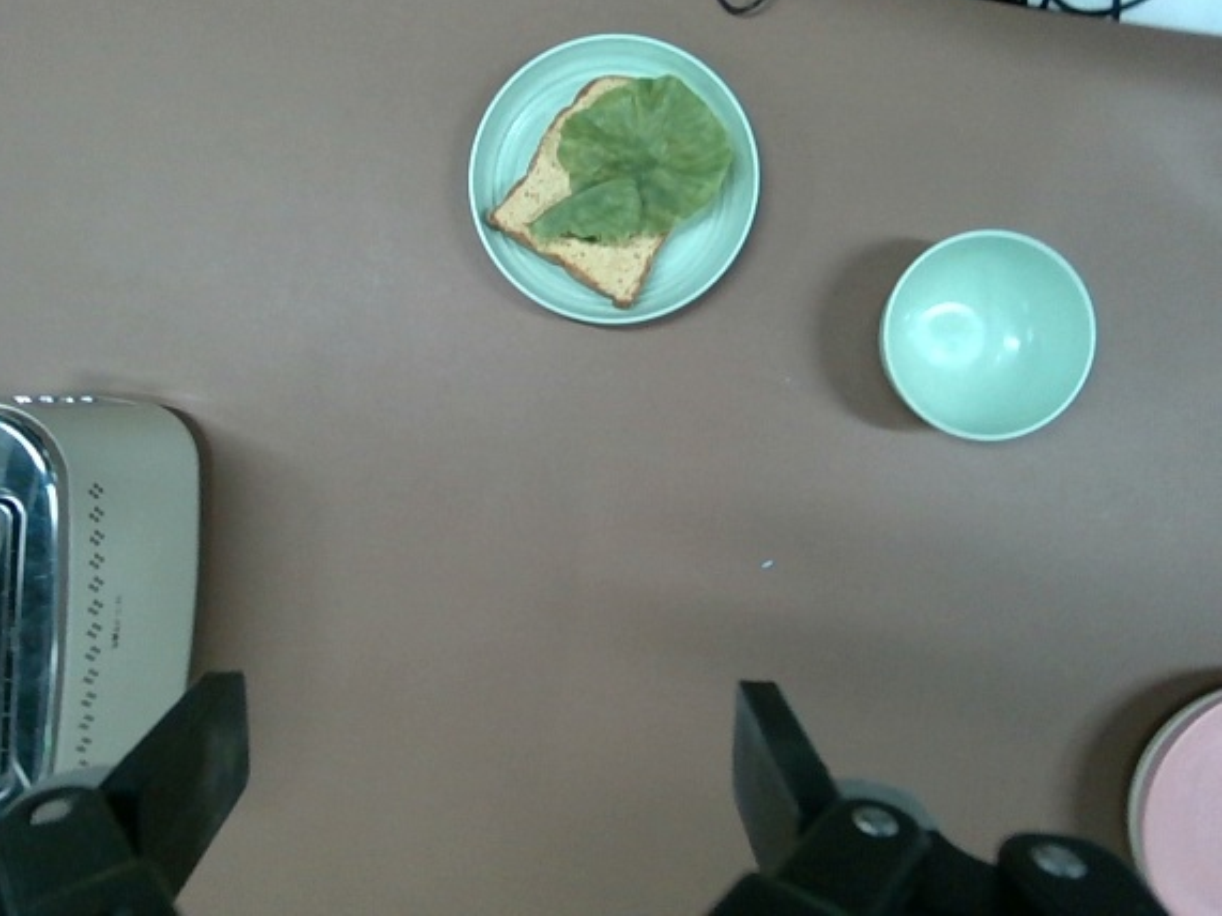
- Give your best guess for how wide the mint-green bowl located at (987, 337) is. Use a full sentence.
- The estimated width of the mint-green bowl located at (987, 337) is 13.5 centimetres.
